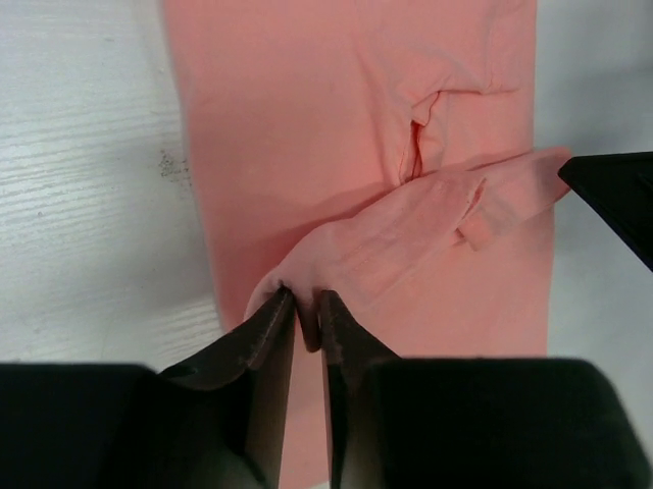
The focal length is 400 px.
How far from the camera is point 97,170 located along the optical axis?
0.16m

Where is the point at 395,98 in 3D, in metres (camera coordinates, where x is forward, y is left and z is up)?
(0.205, -0.038, 0.079)

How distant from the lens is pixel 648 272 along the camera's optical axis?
348mm

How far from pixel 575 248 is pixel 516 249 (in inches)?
2.99

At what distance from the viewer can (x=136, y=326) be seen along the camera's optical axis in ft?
0.60

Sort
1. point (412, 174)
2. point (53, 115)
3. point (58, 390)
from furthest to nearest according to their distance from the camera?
point (412, 174) → point (53, 115) → point (58, 390)

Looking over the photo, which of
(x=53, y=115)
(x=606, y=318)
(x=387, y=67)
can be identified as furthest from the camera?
(x=606, y=318)

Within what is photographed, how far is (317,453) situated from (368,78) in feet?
0.65

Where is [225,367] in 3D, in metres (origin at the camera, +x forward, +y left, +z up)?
(0.078, 0.019, -0.023)

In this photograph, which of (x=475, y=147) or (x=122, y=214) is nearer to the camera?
(x=122, y=214)

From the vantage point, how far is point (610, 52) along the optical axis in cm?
27.6

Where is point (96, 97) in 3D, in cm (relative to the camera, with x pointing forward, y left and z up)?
(15.8, 9.1, 6.2)

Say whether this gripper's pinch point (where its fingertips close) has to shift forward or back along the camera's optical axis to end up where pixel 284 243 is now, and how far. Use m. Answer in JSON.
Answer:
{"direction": "forward", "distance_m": 0.048}

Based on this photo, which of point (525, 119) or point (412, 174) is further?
point (525, 119)

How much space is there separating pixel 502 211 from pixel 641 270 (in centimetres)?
21.9

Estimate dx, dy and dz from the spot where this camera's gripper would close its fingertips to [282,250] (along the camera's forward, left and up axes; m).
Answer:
(0.048, 0.014, 0.017)

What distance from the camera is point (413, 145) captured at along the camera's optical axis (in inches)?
8.65

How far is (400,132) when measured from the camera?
0.21m

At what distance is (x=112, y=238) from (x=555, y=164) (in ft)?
0.78

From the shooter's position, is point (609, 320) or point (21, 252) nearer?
point (21, 252)

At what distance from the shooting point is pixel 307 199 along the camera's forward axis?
19.8 cm

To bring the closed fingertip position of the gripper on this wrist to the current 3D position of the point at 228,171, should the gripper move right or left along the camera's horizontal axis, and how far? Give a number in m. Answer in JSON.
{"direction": "left", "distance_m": 0.037}

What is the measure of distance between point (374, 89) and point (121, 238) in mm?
139

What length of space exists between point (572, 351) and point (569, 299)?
0.161ft

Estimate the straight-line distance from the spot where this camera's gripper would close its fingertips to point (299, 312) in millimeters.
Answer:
9

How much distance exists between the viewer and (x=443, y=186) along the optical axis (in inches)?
8.24

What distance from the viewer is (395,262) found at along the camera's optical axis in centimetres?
19.9
